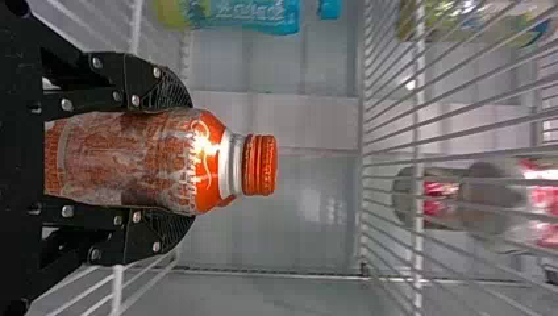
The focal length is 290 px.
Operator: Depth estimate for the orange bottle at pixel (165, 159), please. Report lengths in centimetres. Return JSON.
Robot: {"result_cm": 14.7}
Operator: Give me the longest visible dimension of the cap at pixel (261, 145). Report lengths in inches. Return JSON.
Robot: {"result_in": 1.4}
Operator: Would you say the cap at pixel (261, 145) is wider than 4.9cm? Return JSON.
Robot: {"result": false}
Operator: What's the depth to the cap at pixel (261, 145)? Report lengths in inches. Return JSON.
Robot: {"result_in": 6.8}
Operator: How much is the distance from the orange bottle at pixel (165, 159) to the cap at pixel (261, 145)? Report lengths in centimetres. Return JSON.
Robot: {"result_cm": 5.5}
